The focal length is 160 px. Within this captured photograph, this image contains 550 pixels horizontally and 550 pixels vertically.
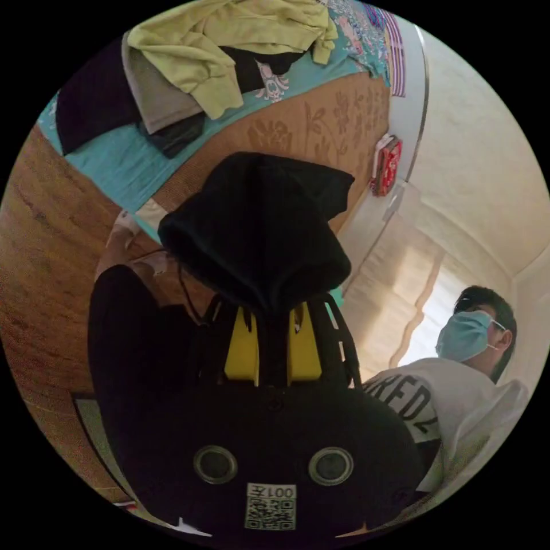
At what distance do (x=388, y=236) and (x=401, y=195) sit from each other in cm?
58.0

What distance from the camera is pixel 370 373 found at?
92.1 cm

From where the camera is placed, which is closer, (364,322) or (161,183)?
(161,183)

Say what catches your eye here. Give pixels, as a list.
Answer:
- bed (109, 166)
- black pants (258, 229)
- wood floor (40, 258)

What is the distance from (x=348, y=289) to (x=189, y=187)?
3.597ft

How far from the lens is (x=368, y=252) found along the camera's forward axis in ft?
3.65

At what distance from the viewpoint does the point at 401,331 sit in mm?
937

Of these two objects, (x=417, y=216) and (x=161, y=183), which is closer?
(x=161, y=183)

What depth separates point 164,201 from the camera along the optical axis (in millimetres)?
195

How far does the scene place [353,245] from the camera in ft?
3.73

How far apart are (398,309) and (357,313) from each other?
0.33 m

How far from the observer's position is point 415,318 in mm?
932

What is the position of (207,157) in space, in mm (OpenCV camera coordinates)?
(-114, -200, 206)

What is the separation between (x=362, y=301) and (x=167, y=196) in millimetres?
1179

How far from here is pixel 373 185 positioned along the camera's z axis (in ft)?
3.73

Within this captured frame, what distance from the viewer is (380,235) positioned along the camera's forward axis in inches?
44.39

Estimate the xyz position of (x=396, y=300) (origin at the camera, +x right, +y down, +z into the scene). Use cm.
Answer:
(87.1, 14.6, 99.7)
